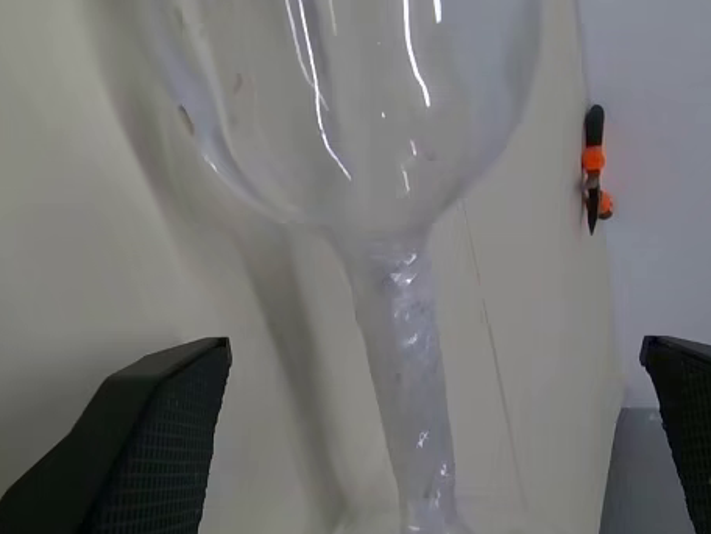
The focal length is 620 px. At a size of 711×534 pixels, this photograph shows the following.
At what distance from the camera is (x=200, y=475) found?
8.6cm

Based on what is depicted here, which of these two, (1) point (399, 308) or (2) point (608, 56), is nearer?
(1) point (399, 308)

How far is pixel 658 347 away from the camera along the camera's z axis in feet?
0.31

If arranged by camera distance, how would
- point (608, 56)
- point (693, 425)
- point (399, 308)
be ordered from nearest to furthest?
1. point (693, 425)
2. point (399, 308)
3. point (608, 56)

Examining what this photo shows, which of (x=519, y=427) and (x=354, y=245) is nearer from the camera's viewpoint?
(x=354, y=245)

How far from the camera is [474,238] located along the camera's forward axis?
0.849ft

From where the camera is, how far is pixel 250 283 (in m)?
0.13

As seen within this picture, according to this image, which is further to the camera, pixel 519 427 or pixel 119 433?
pixel 519 427

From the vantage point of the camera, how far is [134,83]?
10.7 cm

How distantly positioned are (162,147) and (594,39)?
58.1 cm

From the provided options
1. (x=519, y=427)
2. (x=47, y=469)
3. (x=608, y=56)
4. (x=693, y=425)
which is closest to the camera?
(x=47, y=469)

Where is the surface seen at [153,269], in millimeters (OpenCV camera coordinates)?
(-35, 1, 108)

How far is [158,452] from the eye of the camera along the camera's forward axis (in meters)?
0.07

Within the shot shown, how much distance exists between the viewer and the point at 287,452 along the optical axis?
0.467 feet

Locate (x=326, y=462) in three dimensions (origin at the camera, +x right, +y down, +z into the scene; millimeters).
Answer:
(-7, 50, 156)

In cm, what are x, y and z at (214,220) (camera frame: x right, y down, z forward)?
(-2.8, -0.9, 12.2)

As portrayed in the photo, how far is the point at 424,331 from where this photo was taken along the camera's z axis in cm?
12.5

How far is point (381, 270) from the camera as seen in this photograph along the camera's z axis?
4.78 inches

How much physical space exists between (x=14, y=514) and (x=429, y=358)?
0.09 metres

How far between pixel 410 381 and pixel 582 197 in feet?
1.56

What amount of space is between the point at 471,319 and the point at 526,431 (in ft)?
0.37

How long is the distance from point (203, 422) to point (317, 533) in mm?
78

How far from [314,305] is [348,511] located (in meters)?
0.06
